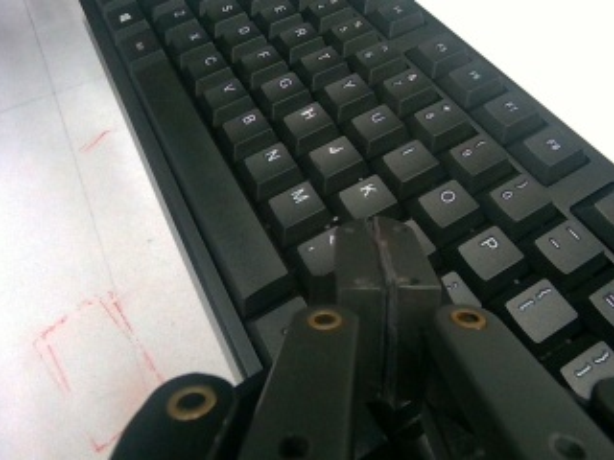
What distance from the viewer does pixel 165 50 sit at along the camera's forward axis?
179mm

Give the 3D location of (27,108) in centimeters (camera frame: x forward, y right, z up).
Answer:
(19.0, -12.3, 5.4)

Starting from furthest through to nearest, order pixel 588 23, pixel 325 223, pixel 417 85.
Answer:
pixel 588 23, pixel 417 85, pixel 325 223

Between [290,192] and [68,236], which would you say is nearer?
[290,192]

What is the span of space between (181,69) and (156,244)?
0.072 meters

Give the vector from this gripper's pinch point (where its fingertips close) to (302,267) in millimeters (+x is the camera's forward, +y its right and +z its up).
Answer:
(6, -17, -2)

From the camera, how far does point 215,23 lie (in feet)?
0.580

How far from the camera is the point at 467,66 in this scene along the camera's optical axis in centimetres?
14.7

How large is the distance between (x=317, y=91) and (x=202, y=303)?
8.5cm

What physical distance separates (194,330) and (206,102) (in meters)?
0.082

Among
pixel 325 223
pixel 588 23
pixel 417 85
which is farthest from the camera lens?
pixel 588 23

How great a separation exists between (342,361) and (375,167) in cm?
8.5

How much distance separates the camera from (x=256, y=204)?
0.442 feet

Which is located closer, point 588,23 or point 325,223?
point 325,223

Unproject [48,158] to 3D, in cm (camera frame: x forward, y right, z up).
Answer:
(17.3, -10.4, 2.9)

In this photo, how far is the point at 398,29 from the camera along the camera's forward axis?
6.49 inches

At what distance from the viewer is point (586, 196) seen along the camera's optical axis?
0.118 meters

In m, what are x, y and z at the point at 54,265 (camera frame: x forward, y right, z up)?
(0.147, -0.086, -0.012)

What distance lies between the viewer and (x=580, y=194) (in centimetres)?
11.9

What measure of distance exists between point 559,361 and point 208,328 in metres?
0.097

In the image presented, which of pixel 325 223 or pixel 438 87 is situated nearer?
pixel 325 223

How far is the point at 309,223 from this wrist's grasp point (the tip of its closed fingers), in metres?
0.021

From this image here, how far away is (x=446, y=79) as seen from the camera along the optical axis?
0.147 metres

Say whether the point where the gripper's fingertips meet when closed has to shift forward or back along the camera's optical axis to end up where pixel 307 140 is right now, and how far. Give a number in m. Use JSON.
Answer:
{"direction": "forward", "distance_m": 0.028}

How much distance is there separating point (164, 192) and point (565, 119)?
0.155m

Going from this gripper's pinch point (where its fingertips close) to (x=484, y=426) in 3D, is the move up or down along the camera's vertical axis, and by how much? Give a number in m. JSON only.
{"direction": "down", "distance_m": 0.016}

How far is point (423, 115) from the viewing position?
13.7cm
